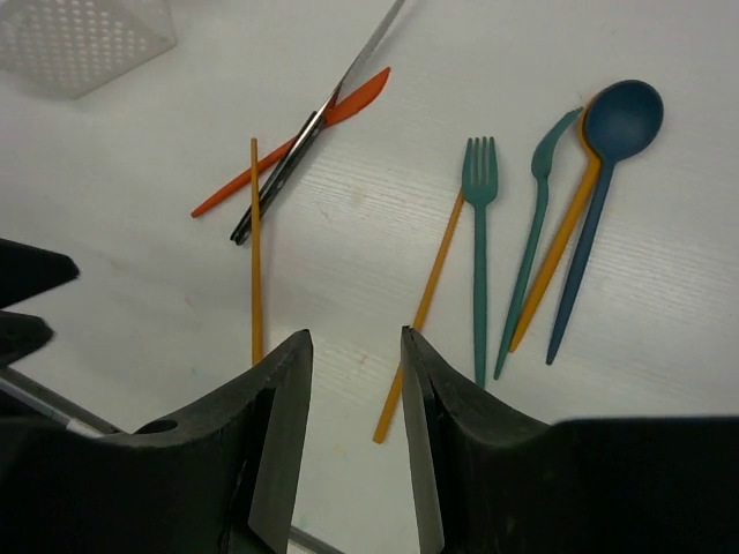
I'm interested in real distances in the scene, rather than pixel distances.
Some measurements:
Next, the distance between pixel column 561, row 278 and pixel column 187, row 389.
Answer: 291 millimetres.
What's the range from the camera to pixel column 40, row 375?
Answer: 405 millimetres.
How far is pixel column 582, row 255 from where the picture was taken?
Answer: 277 millimetres.
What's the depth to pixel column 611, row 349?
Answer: 280 millimetres.
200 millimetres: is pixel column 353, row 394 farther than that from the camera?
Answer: Yep.
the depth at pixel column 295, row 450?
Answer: 112 millimetres.
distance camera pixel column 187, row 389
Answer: 362 millimetres.
